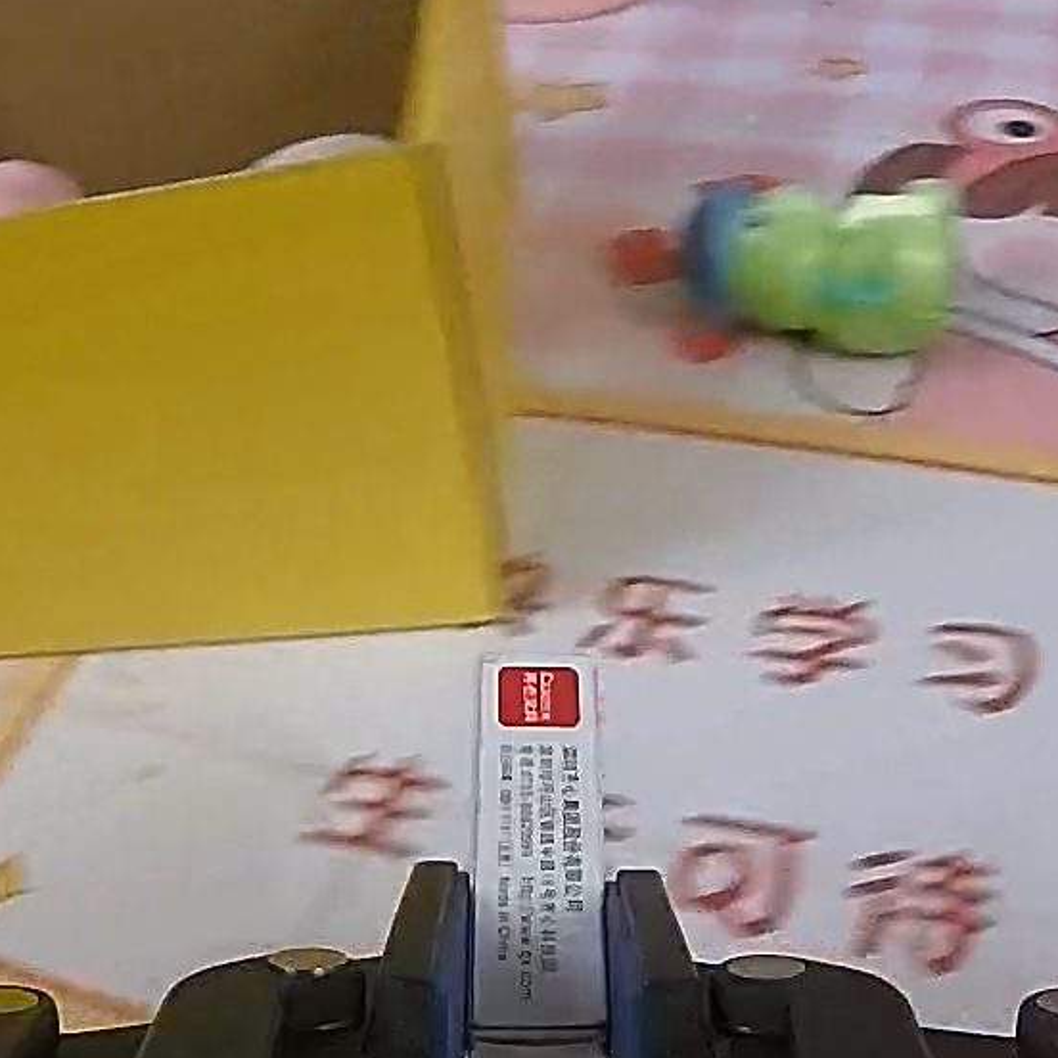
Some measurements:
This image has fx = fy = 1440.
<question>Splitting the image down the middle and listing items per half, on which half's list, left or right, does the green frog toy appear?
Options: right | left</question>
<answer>right</answer>
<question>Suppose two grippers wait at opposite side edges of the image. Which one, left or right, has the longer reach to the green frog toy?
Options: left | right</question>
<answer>left</answer>
